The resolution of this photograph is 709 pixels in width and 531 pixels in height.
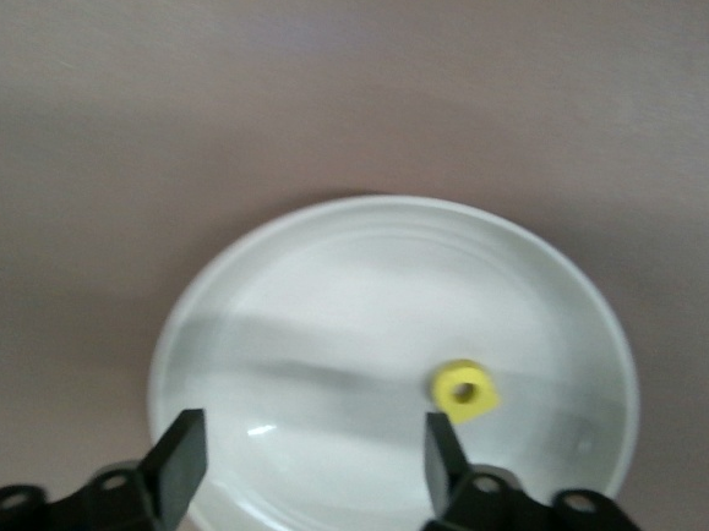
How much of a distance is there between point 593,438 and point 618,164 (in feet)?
0.38

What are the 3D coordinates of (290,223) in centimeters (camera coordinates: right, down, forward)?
(-2.3, -1.5, 17.3)

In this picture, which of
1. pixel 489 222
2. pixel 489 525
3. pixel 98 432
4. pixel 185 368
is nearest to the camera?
pixel 489 525

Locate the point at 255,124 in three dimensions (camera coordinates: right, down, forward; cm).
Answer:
(-3.9, -5.6, 18.7)

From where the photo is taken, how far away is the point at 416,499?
9.12 inches

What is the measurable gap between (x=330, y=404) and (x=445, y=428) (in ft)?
0.29

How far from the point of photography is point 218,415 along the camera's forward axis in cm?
21.5

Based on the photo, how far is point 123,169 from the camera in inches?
7.65

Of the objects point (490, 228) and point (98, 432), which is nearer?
point (490, 228)

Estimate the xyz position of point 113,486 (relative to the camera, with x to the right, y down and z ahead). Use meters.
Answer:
(-0.056, 0.051, 0.109)

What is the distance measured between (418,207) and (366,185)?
29 mm

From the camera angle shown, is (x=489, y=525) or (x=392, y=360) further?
(x=392, y=360)

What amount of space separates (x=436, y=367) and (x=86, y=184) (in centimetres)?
16.9

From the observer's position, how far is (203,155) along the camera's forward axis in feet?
0.63

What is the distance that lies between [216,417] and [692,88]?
23.7 cm

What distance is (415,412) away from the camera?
0.22m

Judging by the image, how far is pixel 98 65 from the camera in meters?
0.18

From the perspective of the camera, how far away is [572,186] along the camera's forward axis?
7.45 inches

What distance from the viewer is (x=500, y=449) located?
220mm

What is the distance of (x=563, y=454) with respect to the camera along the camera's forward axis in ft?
0.69

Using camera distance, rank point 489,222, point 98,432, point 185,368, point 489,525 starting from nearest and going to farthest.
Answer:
point 489,525
point 489,222
point 185,368
point 98,432

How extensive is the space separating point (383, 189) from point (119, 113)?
111 mm

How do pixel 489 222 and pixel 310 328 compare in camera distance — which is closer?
pixel 489 222
